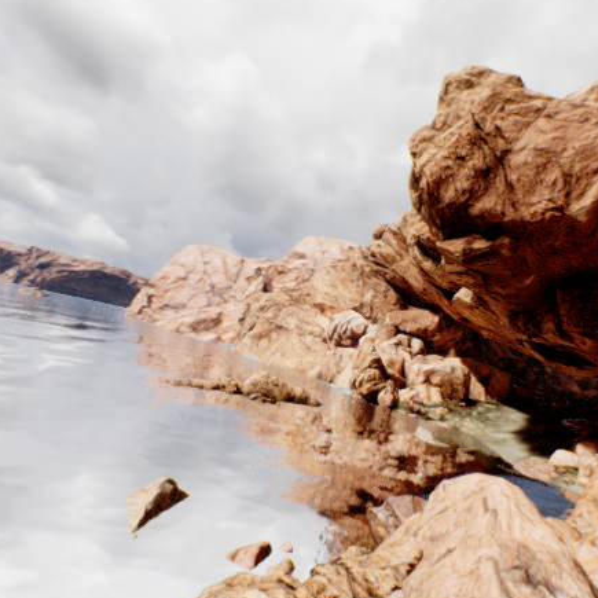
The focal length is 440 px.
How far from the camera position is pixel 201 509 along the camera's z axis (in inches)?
735

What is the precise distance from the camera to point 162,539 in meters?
15.8

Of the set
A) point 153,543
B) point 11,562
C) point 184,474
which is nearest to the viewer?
point 11,562

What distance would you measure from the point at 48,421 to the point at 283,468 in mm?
13545

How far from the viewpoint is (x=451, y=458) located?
127 feet

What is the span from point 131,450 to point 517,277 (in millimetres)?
33456

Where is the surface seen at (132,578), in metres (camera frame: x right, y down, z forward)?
(-4.85, 8.24, 13.28)

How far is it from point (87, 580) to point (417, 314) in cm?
6937

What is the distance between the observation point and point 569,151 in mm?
31921

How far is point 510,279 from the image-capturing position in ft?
127

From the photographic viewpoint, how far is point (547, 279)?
38.6 metres

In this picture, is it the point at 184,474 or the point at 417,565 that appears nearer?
the point at 417,565

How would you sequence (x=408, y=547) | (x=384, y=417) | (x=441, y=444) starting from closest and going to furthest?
(x=408, y=547), (x=441, y=444), (x=384, y=417)

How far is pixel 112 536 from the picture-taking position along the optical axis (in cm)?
1529

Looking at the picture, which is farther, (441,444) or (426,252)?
(426,252)

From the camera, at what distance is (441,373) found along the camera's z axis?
6568 centimetres

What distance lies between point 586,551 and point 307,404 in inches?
1633

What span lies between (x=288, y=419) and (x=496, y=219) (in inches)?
985

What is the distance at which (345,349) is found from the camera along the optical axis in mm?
76292

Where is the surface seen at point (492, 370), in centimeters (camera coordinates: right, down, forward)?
(3158, 1163, 6935)

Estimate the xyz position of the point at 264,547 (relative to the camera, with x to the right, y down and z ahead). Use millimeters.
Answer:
(-1168, 8923, 15830)

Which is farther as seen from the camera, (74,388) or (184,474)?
(74,388)

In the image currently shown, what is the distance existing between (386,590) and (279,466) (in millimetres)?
18338
